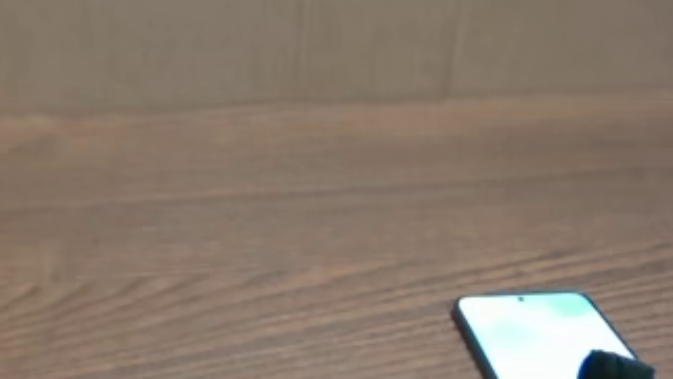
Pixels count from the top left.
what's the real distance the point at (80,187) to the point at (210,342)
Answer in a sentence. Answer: The point at (80,187) and the point at (210,342) sit about 18.8 centimeters from each other.
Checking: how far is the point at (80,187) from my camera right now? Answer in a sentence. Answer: From the viewpoint of this photo, the point at (80,187) is 46.8 centimeters away.
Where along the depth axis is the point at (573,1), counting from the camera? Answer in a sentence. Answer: Along the camera's viewing axis, the point at (573,1) is 66.7 centimeters out.
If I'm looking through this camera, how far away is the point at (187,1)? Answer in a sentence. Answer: Relative to the camera, the point at (187,1) sits at a depth of 56.4 centimeters.
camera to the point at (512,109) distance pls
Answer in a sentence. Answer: Along the camera's viewing axis, the point at (512,109) is 65.8 centimeters out.
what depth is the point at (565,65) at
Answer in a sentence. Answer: As far as I can tell, the point at (565,65) is 69.7 centimeters from the camera.
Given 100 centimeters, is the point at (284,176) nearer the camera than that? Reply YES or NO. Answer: YES
